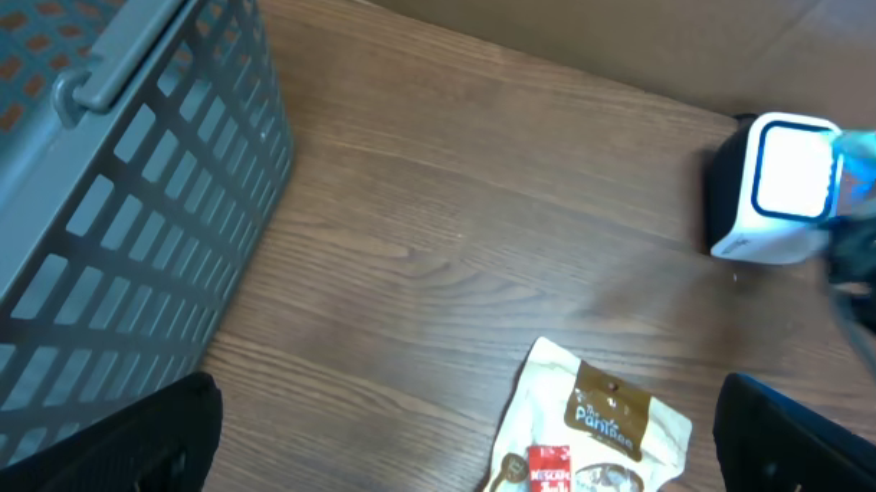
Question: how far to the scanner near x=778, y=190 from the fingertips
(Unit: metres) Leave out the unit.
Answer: 0.422

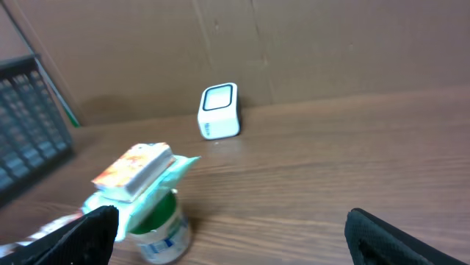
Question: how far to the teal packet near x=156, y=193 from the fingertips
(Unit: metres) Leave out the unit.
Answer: 0.185

